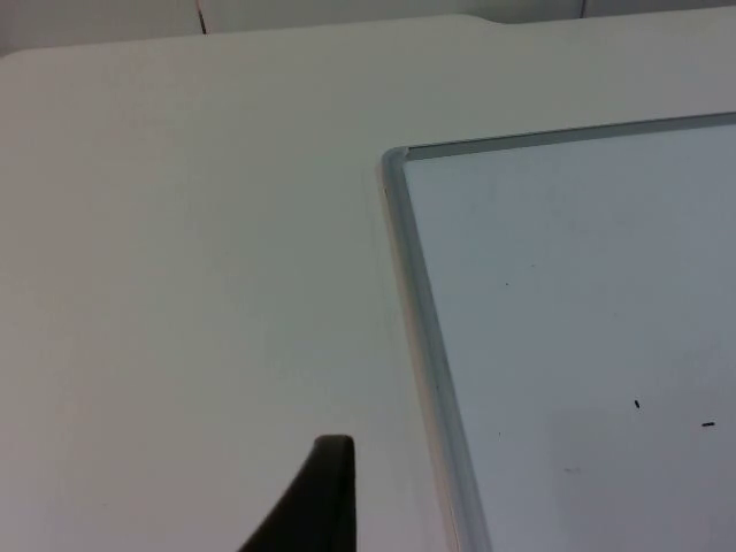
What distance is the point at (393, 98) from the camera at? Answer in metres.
0.643 metres
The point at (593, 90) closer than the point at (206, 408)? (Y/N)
N
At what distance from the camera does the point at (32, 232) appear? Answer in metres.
0.526 metres
